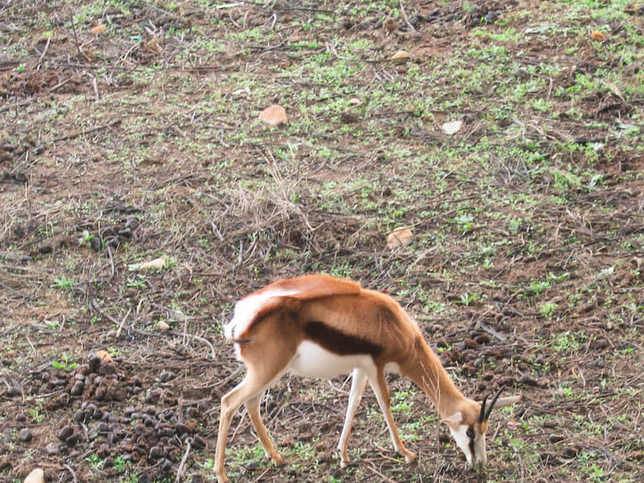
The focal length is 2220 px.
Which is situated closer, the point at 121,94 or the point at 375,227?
the point at 375,227

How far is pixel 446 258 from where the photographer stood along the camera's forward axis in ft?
40.3

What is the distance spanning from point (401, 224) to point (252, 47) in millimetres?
4311

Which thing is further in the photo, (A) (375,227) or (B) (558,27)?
(B) (558,27)

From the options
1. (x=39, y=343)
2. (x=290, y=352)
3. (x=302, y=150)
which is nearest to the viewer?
(x=290, y=352)

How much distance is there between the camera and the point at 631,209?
12.8m

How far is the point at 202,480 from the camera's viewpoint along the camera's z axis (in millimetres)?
9610

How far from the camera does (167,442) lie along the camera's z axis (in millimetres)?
9884

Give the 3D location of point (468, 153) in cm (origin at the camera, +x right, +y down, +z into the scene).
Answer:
(93, -56, 1405)

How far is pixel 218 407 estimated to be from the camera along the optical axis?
34.2 feet

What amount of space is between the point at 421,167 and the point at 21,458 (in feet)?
15.5

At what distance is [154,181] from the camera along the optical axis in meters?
14.0

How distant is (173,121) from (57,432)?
5387 mm

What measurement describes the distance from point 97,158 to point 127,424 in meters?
4.73

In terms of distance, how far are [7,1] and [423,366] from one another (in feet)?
32.4

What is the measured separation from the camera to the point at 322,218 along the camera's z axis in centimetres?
1283

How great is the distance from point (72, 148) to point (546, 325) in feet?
15.5

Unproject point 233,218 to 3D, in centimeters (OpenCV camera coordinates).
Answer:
(-52, -14, 1295)

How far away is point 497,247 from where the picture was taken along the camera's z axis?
12.4 meters

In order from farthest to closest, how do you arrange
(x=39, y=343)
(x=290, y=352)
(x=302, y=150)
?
(x=302, y=150)
(x=39, y=343)
(x=290, y=352)

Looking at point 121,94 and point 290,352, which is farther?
point 121,94

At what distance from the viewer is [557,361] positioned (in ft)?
35.3

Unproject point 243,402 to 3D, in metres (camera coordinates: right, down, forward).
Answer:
(-0.33, 0.69, 9.40)
